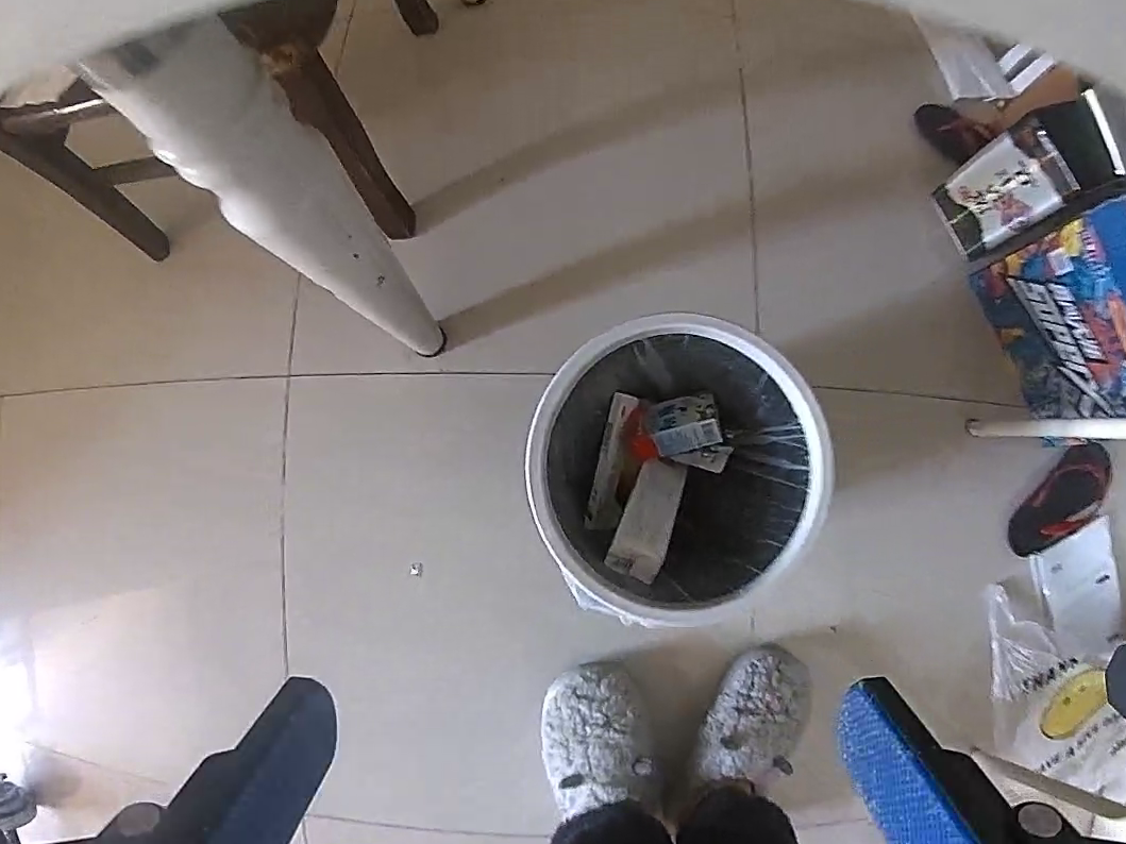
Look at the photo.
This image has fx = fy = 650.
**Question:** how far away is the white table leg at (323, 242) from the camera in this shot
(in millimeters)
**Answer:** 378 mm

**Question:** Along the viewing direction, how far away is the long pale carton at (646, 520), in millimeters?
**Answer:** 585 mm

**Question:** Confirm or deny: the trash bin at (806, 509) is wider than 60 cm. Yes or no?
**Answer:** no

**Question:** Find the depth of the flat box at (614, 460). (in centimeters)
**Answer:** 67.0 cm

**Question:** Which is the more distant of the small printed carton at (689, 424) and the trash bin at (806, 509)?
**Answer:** the small printed carton

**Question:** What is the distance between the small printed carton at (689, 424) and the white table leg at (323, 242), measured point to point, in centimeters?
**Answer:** 39.0 cm

